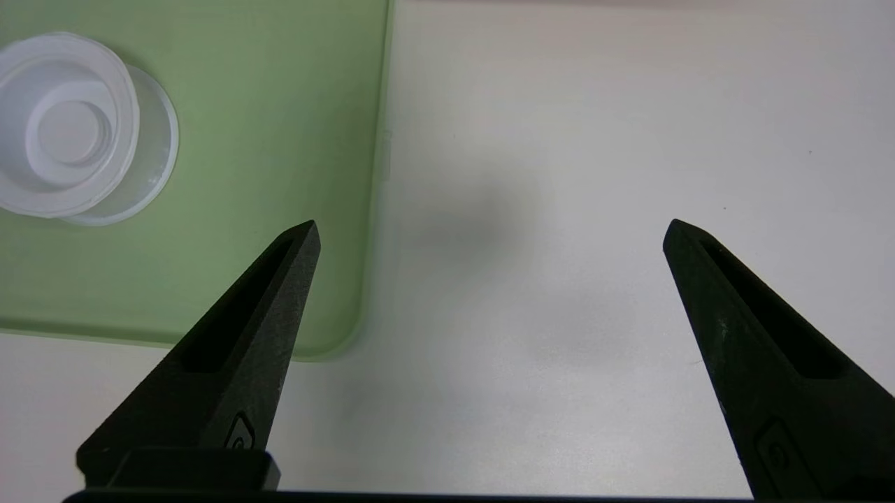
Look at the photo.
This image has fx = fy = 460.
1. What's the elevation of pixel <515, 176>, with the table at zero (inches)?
about 0.0 inches
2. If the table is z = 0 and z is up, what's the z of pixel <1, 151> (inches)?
about 1.1 inches
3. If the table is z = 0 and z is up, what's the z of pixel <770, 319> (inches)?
about 7.2 inches
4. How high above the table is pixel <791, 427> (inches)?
about 7.6 inches
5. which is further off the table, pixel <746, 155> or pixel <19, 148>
pixel <19, 148>
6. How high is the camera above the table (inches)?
about 10.5 inches
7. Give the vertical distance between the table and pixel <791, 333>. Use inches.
about 7.3 inches
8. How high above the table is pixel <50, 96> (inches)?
about 0.8 inches
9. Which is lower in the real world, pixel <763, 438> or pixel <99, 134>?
pixel <99, 134>
